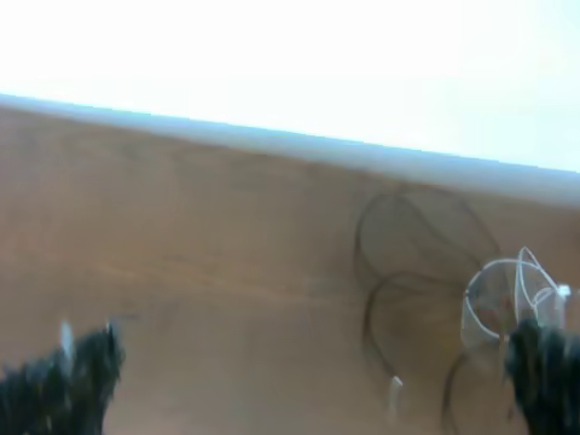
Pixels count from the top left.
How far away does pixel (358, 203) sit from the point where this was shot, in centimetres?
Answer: 67 cm.
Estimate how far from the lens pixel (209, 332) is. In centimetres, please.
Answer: 52 cm.
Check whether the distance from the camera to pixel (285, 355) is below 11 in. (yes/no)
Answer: No.
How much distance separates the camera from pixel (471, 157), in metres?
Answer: 0.74 m.
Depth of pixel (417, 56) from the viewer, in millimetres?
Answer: 600 mm.
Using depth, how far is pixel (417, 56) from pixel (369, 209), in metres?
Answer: 0.25 m.
